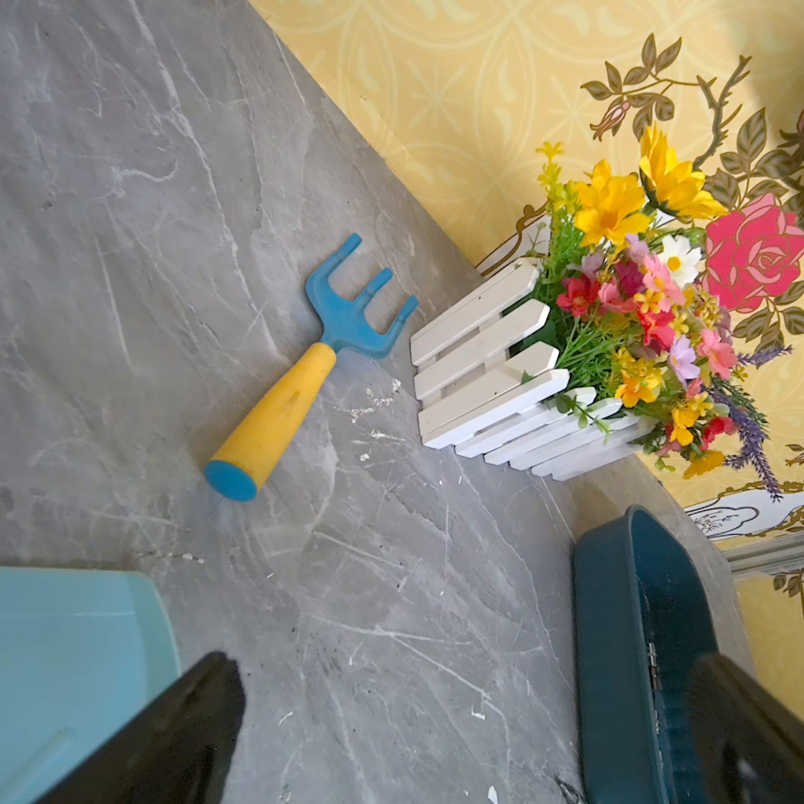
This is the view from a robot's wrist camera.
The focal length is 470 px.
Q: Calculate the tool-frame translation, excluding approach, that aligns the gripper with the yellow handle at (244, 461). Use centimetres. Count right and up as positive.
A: -9.7, -2.7
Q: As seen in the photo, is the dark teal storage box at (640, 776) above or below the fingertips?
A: Below.
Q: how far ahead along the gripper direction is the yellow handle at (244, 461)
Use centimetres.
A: 12.0
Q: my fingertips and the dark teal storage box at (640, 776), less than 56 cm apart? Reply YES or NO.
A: YES.
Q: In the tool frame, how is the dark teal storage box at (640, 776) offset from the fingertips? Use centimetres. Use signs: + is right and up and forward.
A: 11.7, -24.3, 10.9
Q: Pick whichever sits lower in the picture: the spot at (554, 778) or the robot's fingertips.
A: The spot at (554, 778).
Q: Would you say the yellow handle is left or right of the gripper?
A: left
